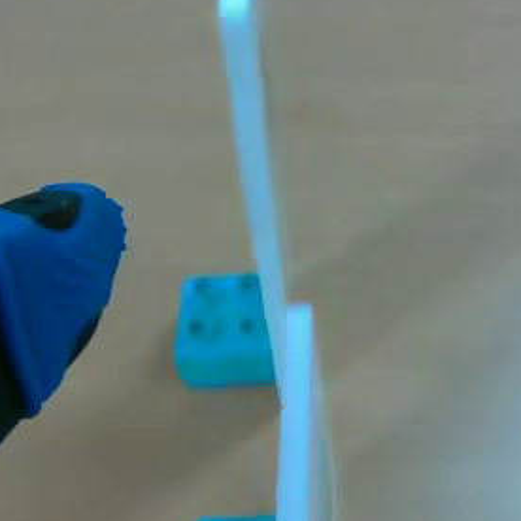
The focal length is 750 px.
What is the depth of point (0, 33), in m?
0.41
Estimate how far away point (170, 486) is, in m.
0.23
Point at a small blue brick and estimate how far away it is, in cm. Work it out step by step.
Location: (223, 346)
Endpoints: (221, 277), (226, 386)
Apparent size = sqrt((226 - 221)^2 + (386 - 277)^2) = 109 px
True size: about 3.7 cm
Depth = focal length * true size / apparent size = 750 * 3.7 / 109 = 25.5 cm
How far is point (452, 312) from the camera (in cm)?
27.6
